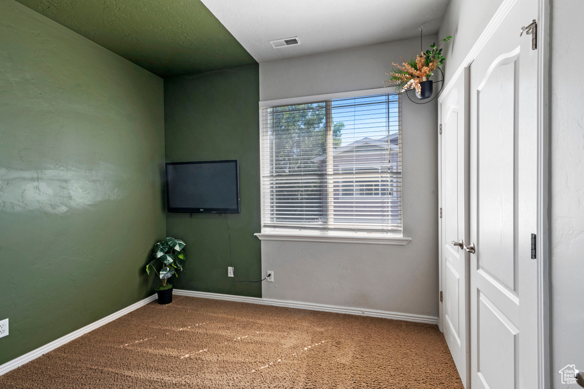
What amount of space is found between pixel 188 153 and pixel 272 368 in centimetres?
251

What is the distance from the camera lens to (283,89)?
10.4 ft

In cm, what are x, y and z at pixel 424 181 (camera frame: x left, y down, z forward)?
(-123, -12, 271)

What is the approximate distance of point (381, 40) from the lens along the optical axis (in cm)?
276

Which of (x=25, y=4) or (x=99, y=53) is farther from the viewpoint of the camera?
(x=99, y=53)

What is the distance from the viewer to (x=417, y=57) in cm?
232

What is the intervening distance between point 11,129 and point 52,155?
32 centimetres

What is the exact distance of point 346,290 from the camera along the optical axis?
2.95 meters

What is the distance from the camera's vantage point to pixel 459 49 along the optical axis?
191 centimetres

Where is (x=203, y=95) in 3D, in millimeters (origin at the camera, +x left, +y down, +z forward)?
(1047, -1164, 3445)

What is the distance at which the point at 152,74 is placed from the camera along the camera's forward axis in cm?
343

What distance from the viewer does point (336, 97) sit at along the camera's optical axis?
2.95 m

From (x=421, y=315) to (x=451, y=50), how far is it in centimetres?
226

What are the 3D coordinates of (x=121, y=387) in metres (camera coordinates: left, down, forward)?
(1.09, 1.24, 1.87)

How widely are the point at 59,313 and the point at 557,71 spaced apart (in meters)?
3.39

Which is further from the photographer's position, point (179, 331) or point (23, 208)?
point (179, 331)

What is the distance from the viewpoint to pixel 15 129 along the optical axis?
6.97 feet

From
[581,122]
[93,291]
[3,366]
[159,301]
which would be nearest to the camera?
[581,122]

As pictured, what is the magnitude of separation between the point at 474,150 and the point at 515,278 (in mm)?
749

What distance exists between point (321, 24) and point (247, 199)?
6.09ft

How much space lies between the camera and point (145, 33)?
2580 mm

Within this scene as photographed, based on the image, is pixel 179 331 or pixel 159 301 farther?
pixel 159 301

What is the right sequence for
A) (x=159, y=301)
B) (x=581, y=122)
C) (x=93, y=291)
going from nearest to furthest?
(x=581, y=122) → (x=93, y=291) → (x=159, y=301)
